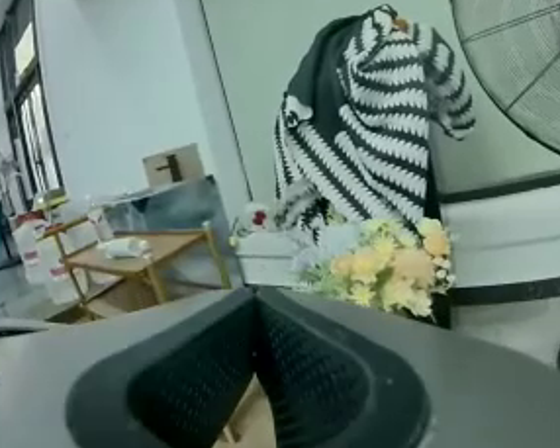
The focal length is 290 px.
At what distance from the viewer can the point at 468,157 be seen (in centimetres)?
120.1

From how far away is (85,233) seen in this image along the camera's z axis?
70.09 inches

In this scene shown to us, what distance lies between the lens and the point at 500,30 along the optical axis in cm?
53.1

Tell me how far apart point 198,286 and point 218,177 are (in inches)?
28.16

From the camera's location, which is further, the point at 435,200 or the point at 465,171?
the point at 465,171

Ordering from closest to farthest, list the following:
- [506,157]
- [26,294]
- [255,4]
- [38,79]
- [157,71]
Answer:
[506,157] < [255,4] < [157,71] < [26,294] < [38,79]

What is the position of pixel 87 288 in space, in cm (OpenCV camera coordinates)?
(-134.4, 52.3, 190.8)

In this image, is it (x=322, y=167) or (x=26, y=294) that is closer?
(x=322, y=167)

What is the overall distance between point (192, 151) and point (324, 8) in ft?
3.460

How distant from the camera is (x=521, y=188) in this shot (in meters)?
1.155

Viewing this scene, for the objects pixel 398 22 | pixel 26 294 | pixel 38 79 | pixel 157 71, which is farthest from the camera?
pixel 38 79

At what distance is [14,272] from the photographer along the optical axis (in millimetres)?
2239

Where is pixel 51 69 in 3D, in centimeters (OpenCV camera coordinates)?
(-237.3, -147.0, 223.8)

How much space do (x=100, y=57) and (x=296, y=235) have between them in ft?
6.837

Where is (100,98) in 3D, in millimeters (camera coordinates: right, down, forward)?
(-1419, -926, 1924)

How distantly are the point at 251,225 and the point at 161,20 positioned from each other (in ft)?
4.435

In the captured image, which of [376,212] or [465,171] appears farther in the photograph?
[465,171]

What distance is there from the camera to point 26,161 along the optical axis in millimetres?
4011

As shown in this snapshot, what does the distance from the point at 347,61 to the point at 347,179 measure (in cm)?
31.9

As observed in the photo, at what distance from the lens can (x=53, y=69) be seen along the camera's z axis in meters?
2.206

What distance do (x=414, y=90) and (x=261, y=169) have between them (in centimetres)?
116.8

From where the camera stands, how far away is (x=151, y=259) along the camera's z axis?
766 millimetres

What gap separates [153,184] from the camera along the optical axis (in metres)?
1.908
